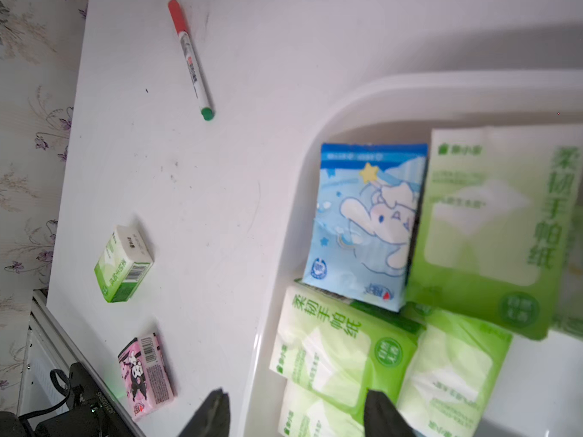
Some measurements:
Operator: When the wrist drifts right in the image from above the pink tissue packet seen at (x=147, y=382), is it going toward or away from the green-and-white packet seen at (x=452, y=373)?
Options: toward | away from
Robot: toward
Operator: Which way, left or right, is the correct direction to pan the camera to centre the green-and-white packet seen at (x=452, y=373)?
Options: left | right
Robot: right
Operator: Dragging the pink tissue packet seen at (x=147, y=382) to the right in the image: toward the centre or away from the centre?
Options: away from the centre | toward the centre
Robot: toward the centre
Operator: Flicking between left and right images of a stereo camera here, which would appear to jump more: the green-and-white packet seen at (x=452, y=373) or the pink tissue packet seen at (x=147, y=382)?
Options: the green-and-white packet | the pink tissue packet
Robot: the green-and-white packet
